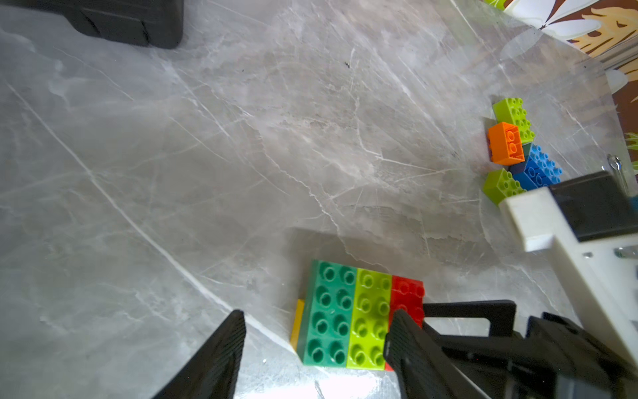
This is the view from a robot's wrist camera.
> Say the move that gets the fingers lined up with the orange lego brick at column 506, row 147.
246 mm right, then 10 mm up
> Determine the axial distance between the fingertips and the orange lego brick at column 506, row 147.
approximately 225 mm
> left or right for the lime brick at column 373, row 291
right
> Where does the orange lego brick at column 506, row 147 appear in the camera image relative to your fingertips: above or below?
above
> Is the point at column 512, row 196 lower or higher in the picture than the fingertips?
higher
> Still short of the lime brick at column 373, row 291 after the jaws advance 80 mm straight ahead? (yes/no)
no
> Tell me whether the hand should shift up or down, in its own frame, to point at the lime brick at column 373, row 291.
down
